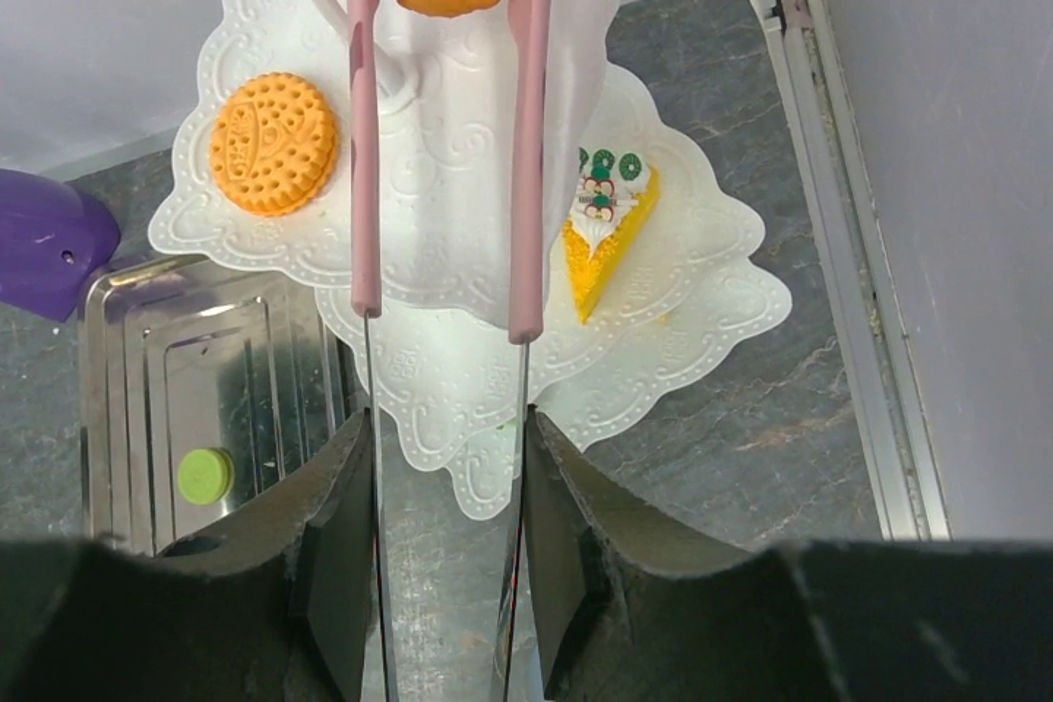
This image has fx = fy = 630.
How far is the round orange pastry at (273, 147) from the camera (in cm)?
21.3
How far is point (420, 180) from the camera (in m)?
0.202
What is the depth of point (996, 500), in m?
0.323
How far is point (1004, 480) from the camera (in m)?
0.314
